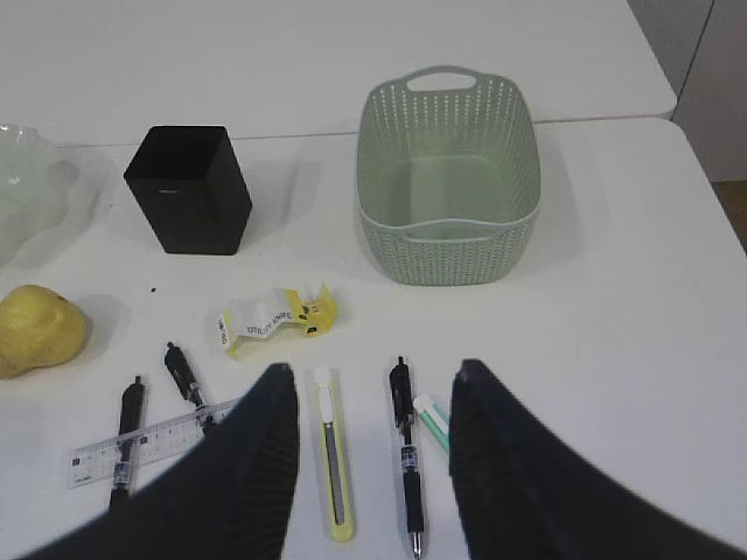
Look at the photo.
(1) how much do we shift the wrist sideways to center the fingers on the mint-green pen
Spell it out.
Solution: five centimetres right
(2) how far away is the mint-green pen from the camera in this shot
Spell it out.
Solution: forty-two centimetres
